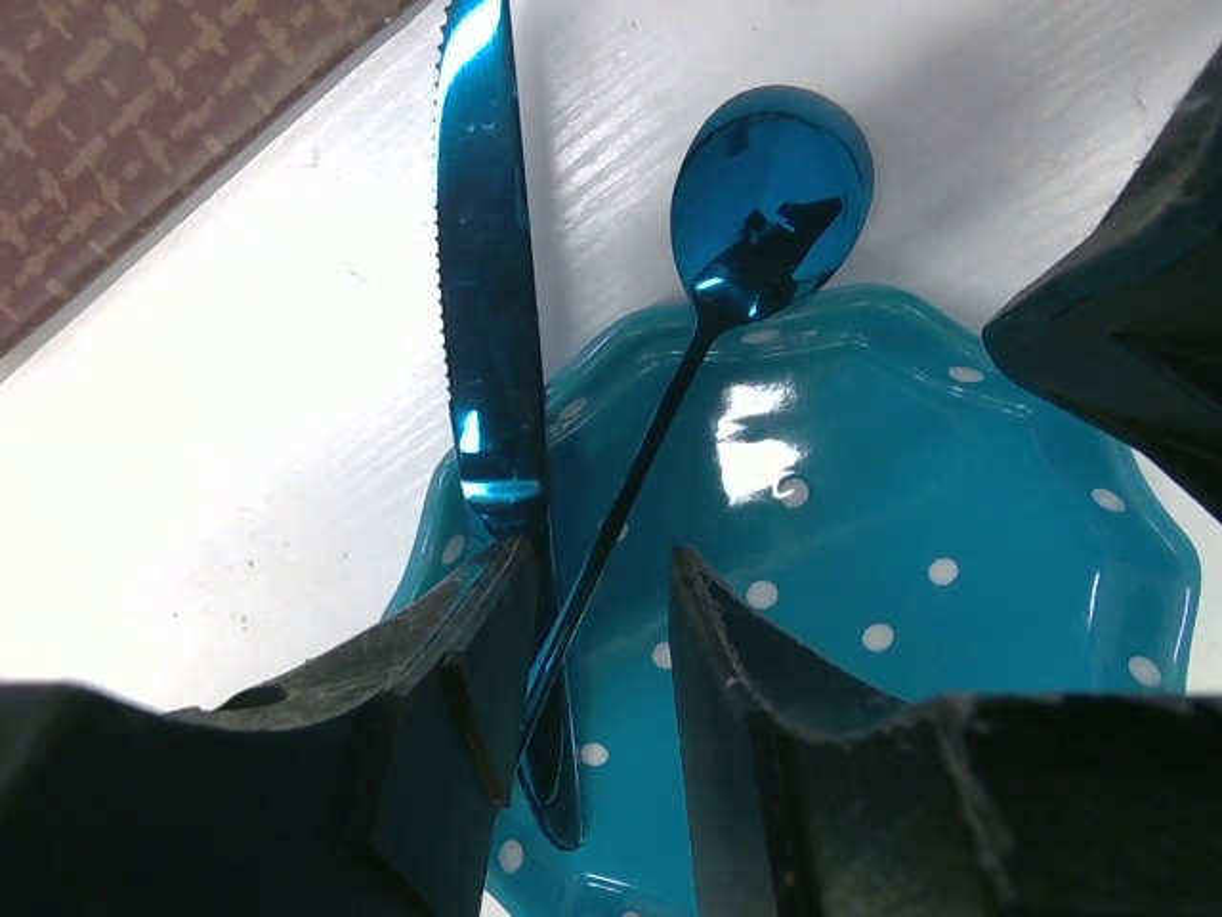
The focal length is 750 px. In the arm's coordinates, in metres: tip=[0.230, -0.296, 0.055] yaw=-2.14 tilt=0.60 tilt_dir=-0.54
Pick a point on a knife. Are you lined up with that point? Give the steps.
Knife: at (485, 266)
Going straight down, the gripper lands at: (594, 507)
Error right in the image ≈ -0.021 m
Error up in the image ≈ 0.055 m
Image right, in the arm's axes = (cos(yaw), sin(yaw)) = (cos(-2.14), sin(-2.14)) = (-0.539, -0.842)
Image up, in the arm's axes = (-sin(yaw), cos(yaw)) = (0.842, -0.539)
Move = error right × image right + error up × image up = -0.021 × (-0.539, -0.842) + 0.055 × (0.842, -0.539) = (0.058, -0.012) m
Target = tip + move = (0.230, -0.296) + (0.058, -0.012) = (0.288, -0.308) m
Distance to move = √(0.058² + (-0.012)²) = 0.059 m
Lined up (within 0.02 m)? 0.059 ≥ 0.02, so no
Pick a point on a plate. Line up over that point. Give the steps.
Plate: at (940, 530)
Going straight down, the gripper lands at: (594, 507)
Error right in the image ≈ 0.084 m
Error up in the image ≈ -0.005 m
Image right, in the arm's axes = (cos(yaw), sin(yaw)) = (cos(-2.14), sin(-2.14)) = (-0.539, -0.842)
Image up, in the arm's axes = (-sin(yaw), cos(yaw)) = (0.842, -0.539)
Move = error right × image right + error up × image up = 0.084 × (-0.539, -0.842) + (-0.005) × (0.842, -0.539) = (-0.049, -0.068) m
Target = tip + move = (0.230, -0.296) + (-0.049, -0.068) = (0.181, -0.364) m
Distance to move = √((-0.049)² + (-0.068)²) = 0.084 m
Lined up already (within 0.02 m)? 0.084 ≥ 0.02, so no
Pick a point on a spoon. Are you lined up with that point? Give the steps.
Spoon: at (774, 186)
Going straight down, the gripper lands at: (594, 507)
Error right in the image ≈ 0.037 m
Error up in the image ≈ 0.071 m
Image right, in the arm's axes = (cos(yaw), sin(yaw)) = (cos(-2.14), sin(-2.14)) = (-0.539, -0.842)
Image up, in the arm's axes = (-sin(yaw), cos(yaw)) = (0.842, -0.539)
Move = error right × image right + error up × image up = 0.037 × (-0.539, -0.842) + 0.071 × (0.842, -0.539) = (0.040, -0.069) m
Target = tip + move = (0.230, -0.296) + (0.040, -0.069) = (0.270, -0.365) m
Distance to move = √(0.040² + (-0.069)²) = 0.080 m
Lined up (within 0.02 m)? 0.080 ≥ 0.02, so no
